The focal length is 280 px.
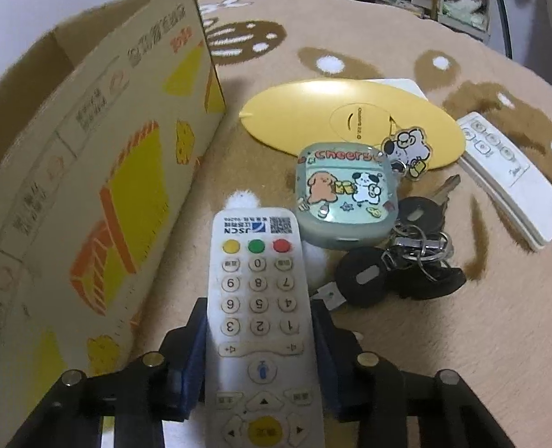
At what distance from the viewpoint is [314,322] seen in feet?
0.344

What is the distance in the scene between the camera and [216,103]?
186 millimetres

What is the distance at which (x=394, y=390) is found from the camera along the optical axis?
62 mm

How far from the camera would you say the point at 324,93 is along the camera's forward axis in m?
0.154

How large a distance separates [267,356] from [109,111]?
0.113 meters

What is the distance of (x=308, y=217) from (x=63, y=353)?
12.4 cm

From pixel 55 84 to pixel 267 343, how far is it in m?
0.254

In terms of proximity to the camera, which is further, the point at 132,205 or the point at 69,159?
the point at 132,205

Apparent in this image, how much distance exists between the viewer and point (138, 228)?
0.408 ft

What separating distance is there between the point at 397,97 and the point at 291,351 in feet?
0.491

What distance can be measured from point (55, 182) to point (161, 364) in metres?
0.068

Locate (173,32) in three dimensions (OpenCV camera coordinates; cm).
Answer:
(-5.1, -10.1, 11.4)

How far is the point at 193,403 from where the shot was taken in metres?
0.069

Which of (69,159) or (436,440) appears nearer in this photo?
(436,440)

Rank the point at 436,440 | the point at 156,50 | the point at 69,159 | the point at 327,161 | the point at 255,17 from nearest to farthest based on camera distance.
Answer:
1. the point at 436,440
2. the point at 69,159
3. the point at 156,50
4. the point at 327,161
5. the point at 255,17

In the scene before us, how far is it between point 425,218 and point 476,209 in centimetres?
4.4

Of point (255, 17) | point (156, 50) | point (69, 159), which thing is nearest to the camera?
point (69, 159)

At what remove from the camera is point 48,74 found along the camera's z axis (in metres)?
0.150

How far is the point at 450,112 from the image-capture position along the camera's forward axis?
0.180 metres

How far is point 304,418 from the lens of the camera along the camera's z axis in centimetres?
8.2

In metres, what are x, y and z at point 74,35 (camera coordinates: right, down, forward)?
(-0.156, -0.154, 0.142)

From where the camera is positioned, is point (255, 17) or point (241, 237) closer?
point (241, 237)

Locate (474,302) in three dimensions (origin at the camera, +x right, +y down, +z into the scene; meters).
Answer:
(0.105, 0.040, 0.117)
